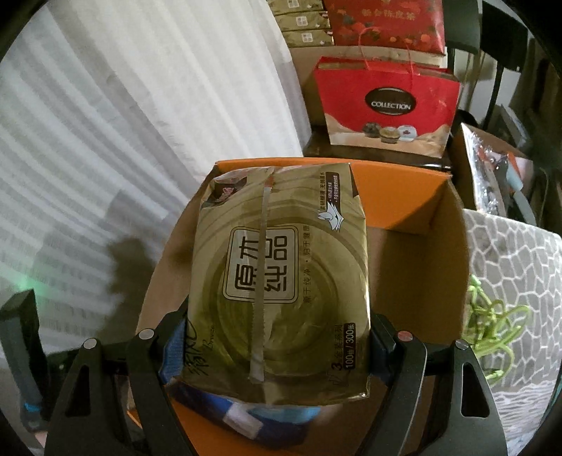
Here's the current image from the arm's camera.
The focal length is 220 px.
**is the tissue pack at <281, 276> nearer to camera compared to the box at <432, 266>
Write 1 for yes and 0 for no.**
1

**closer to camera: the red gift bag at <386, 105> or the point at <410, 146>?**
the red gift bag at <386, 105>

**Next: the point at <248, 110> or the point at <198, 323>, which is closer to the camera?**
the point at <198, 323>

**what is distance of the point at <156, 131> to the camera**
about 21.6 centimetres

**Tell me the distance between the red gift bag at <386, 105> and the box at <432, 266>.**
about 39.0 centimetres

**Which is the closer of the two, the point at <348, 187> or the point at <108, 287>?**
the point at <348, 187>

